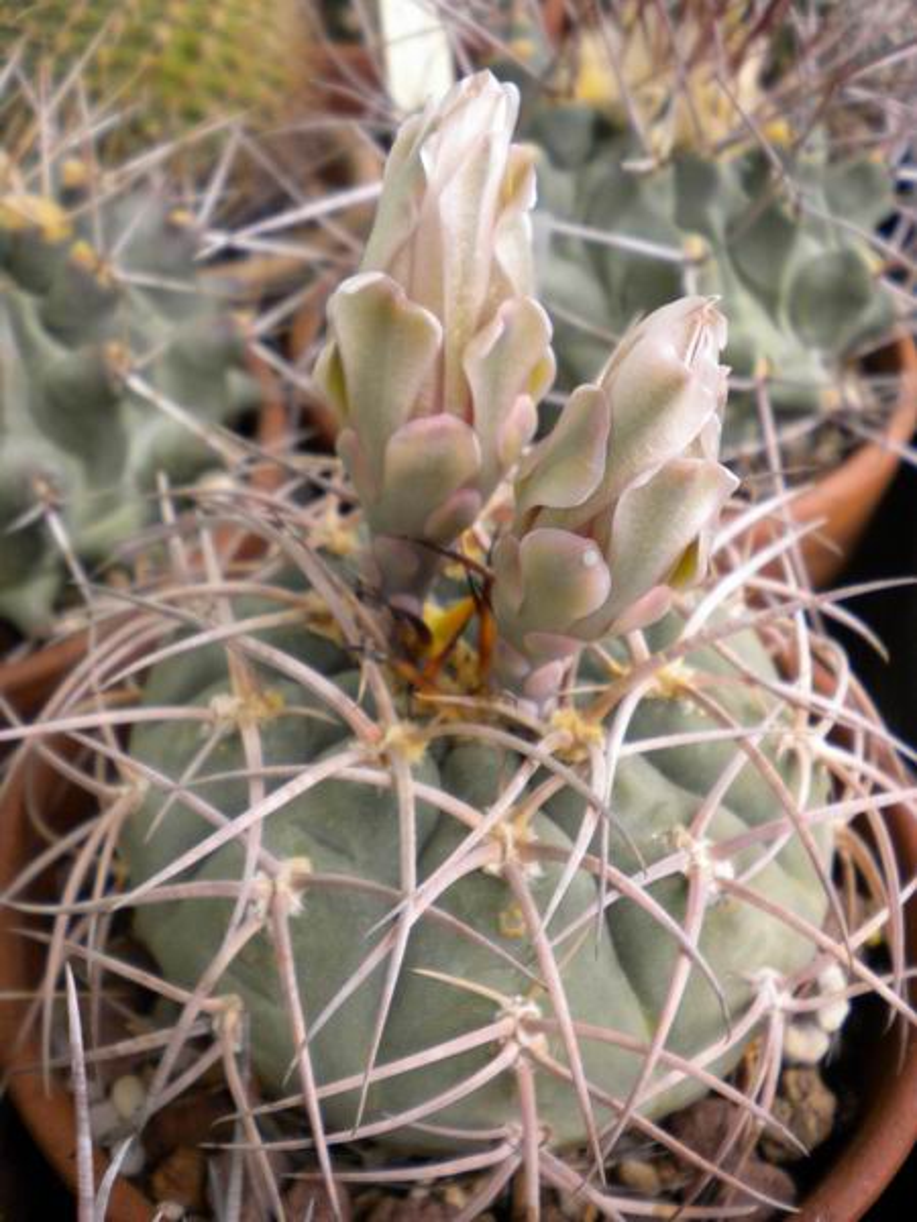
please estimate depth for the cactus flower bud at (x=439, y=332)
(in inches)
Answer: 7.9 inches
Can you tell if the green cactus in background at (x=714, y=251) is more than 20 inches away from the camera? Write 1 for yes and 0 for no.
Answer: 0
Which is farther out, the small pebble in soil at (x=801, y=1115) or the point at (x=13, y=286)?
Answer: the point at (x=13, y=286)
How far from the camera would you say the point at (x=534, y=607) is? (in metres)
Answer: 0.205 metres
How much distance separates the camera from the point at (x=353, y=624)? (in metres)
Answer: 0.230 metres
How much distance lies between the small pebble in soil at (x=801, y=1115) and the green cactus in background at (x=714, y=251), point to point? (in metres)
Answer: 0.130 metres
